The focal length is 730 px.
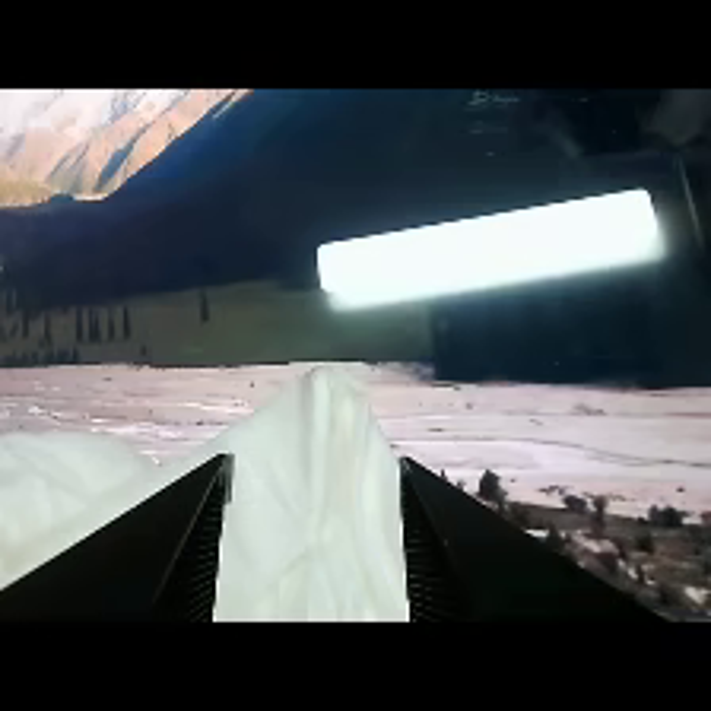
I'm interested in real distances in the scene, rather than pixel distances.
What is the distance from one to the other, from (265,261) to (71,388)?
6.83 inches

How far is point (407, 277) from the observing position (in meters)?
0.515

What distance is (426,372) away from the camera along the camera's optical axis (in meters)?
0.495

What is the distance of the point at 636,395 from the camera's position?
44.8 cm

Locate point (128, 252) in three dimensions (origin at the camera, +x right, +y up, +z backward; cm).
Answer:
(-13.8, 10.7, -56.2)

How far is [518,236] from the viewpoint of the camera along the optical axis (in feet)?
1.640

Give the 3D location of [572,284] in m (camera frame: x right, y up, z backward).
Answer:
(0.174, 0.071, -0.480)

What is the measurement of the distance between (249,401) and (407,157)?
0.215 meters

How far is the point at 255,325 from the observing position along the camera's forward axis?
1.745 feet

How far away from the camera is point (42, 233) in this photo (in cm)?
57.7

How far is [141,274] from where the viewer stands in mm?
556

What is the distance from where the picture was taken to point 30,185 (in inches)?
23.06

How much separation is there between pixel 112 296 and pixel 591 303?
34.4 centimetres

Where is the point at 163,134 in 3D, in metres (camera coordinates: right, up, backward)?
(-0.114, 0.203, -0.576)

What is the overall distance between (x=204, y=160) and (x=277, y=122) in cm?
6.3

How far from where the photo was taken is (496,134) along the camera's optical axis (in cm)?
52.2

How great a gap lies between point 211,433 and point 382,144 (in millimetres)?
249

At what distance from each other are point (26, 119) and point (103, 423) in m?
0.265
